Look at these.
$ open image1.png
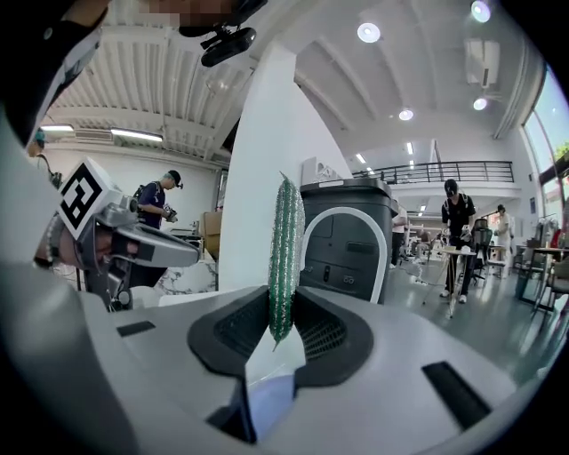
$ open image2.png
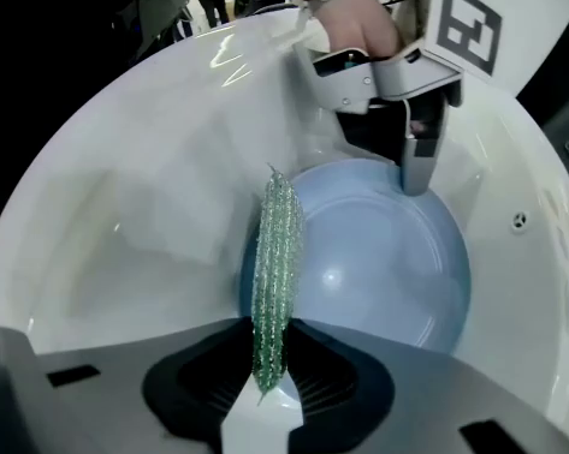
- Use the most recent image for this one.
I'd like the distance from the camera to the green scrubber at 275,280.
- Maybe 9.8 centimetres.
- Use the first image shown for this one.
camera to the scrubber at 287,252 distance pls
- It's about 10.1 centimetres away.
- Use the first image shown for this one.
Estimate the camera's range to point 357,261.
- Depth: 58.4 centimetres.
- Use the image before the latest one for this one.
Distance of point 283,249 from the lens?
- It's about 10.1 centimetres away.
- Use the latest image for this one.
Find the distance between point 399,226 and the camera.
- 19.5 centimetres, roughly.
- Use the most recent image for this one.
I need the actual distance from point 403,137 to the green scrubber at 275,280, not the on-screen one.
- About 16.1 centimetres, straight-line.
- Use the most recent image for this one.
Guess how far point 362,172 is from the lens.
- 18.4 centimetres.
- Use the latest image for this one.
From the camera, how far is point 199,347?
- About 5.8 centimetres from the camera.
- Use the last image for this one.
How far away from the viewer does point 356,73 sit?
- I'd estimate 10.7 centimetres.
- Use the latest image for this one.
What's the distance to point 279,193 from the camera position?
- I'd estimate 10.9 centimetres.
